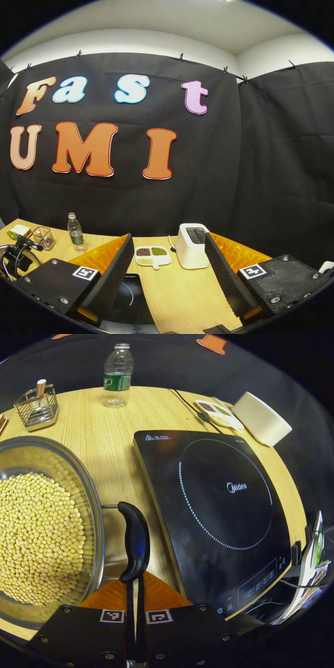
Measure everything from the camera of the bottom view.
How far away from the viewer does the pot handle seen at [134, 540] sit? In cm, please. about 11.3 cm
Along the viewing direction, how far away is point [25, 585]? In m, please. about 0.089 m
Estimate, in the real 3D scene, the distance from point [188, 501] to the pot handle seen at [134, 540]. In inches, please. about 3.3 in
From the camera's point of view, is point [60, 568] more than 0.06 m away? yes
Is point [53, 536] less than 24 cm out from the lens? yes
